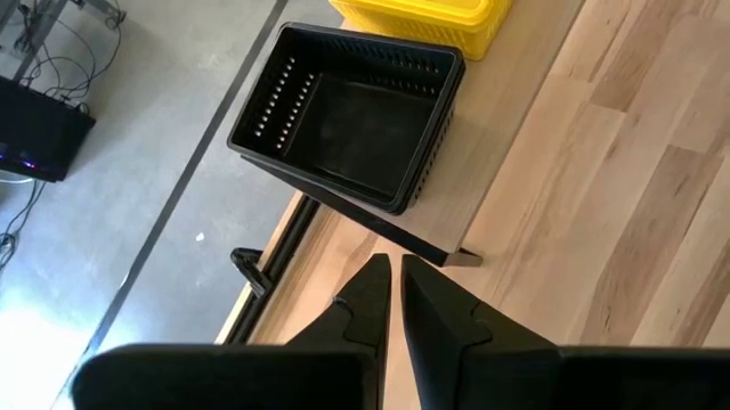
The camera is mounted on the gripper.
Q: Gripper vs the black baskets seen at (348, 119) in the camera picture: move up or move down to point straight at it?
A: up
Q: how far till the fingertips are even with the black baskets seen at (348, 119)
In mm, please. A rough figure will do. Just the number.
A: 249
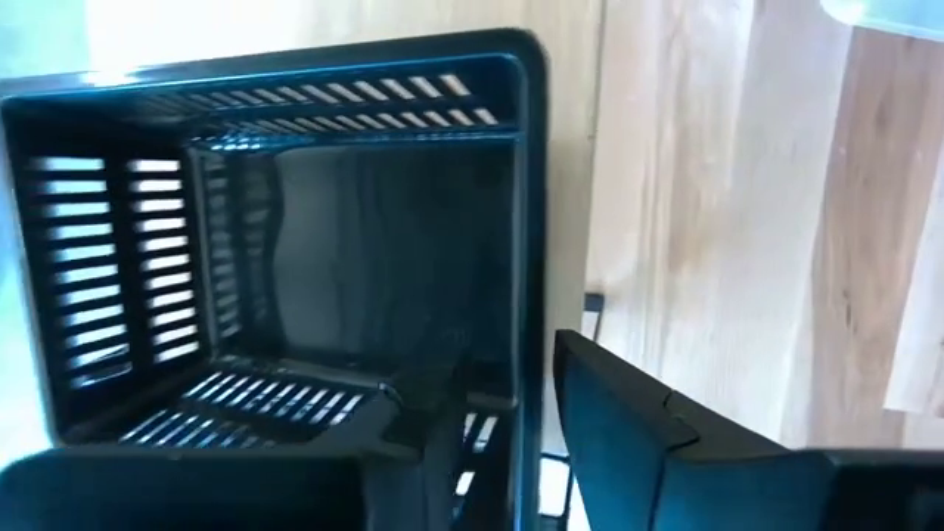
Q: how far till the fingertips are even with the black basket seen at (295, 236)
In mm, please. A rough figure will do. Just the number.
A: 74
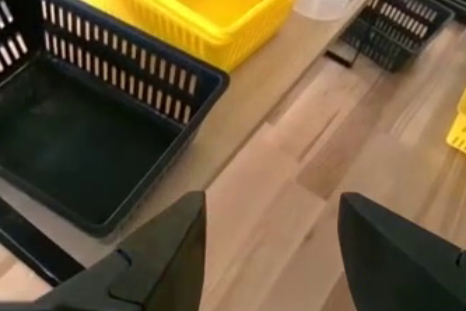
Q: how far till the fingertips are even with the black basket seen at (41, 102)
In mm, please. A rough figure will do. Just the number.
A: 186
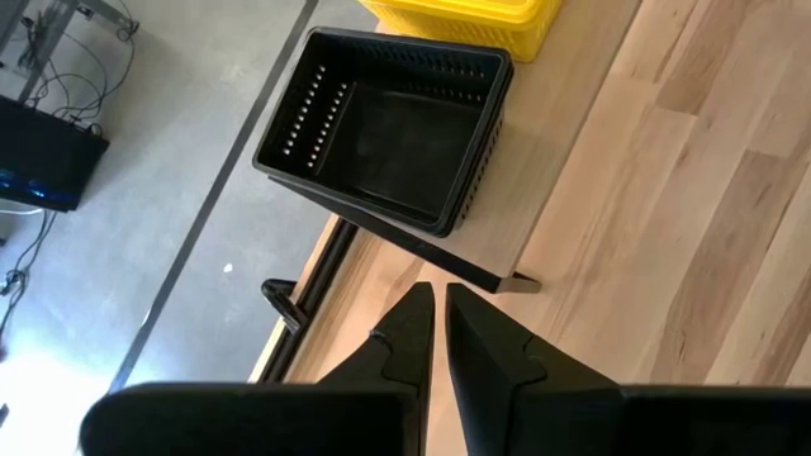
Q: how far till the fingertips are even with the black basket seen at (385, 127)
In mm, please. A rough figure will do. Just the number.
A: 253
